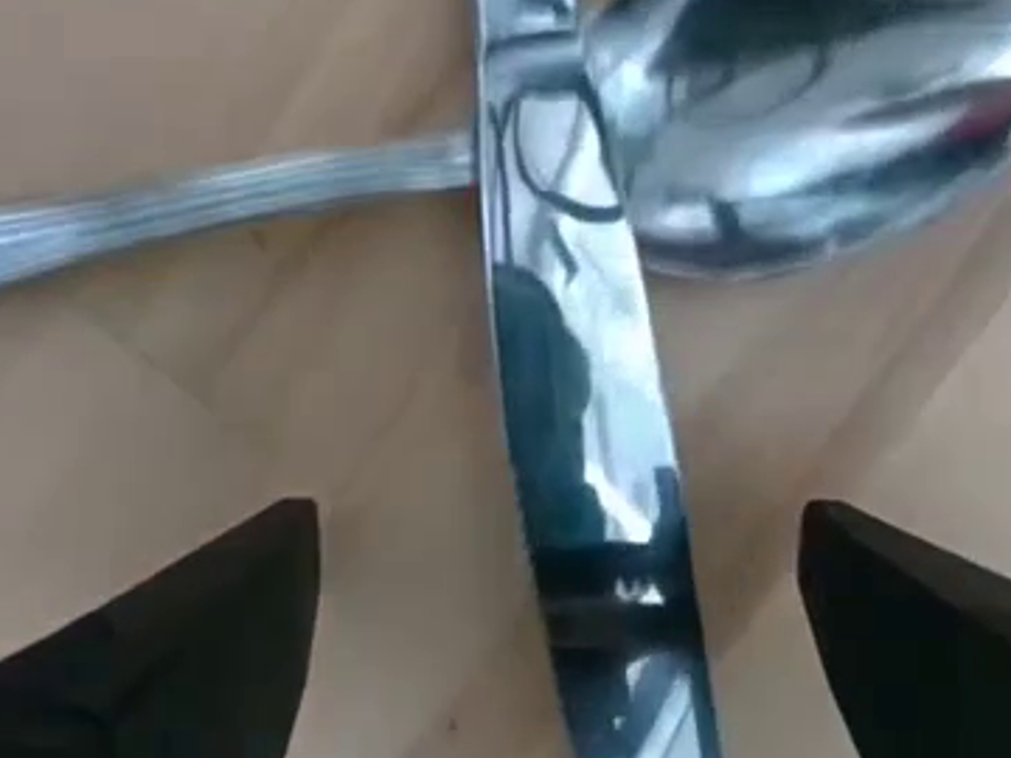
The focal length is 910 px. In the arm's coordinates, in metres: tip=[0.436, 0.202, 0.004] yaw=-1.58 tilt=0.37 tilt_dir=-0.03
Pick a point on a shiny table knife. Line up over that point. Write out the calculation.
Shiny table knife: pixel (588, 478)
Spot straight below the gripper: (556, 546)
Error right in the picture ≈ 0.003 m
Error up in the picture ≈ 0.009 m
Picture right, in the arm's axes = (cos(yaw), sin(yaw)) = (cos(-1.58), sin(-1.58)) = (-0.009, -1.000)
Picture up, in the arm's axes = (-sin(yaw), cos(yaw)) = (1.000, -0.009)
Move = error right * picture right + error up * picture up = 0.003 * (-0.009, -1.000) + 0.009 * (1.000, -0.009) = (0.009, -0.003) m
New position = tip + move = (0.436, 0.202) + (0.009, -0.003) = (0.445, 0.199) m
Length of the move = sqrt(0.009^2 + (-0.003)^2) = 0.009 m
Already lined up (within 0.02 m)? 0.009 < 0.02, so yes
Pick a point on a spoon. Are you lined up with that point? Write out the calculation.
Spoon: pixel (807, 85)
Spot straight below the gripper: (556, 546)
Error right in the picture ≈ 0.026 m
Error up in the picture ≈ 0.051 m
Picture right, in the arm's axes = (cos(yaw), sin(yaw)) = (cos(-1.58), sin(-1.58)) = (-0.009, -1.000)
Picture up, in the arm's axes = (-sin(yaw), cos(yaw)) = (1.000, -0.009)
Move = error right * picture right + error up * picture up = 0.026 * (-0.009, -1.000) + 0.051 * (1.000, -0.009) = (0.051, -0.026) m
New position = tip + move = (0.436, 0.202) + (0.051, -0.026) = (0.487, 0.176) m
Length of the move = sqrt(0.051^2 + (-0.026)^2) = 0.057 m
Lined up (within 0.02 m)? 0.057 >= 0.02, so no
